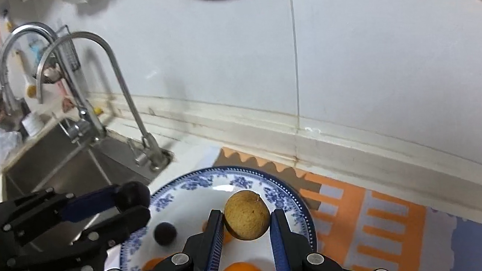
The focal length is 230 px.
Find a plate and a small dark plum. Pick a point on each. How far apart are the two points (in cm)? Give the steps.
Plate: pixel (187, 185), depth: about 29.3 cm
Small dark plum: pixel (165, 232), depth: about 22.7 cm
Difference in the image plane: about 4.6 cm
Depth difference = 29.3 - 22.7 = 6.6 cm
Straight-line distance = sqrt(difference in the image plane^2 + depth difference^2) = sqrt(4.6^2 + 6.6^2) = 8.0 cm
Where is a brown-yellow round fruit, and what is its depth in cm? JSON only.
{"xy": [246, 214], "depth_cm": 11.0}
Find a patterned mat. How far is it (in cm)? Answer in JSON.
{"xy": [389, 232], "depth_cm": 20.3}
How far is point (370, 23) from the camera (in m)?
0.17
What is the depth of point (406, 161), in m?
0.22
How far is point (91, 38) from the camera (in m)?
0.21
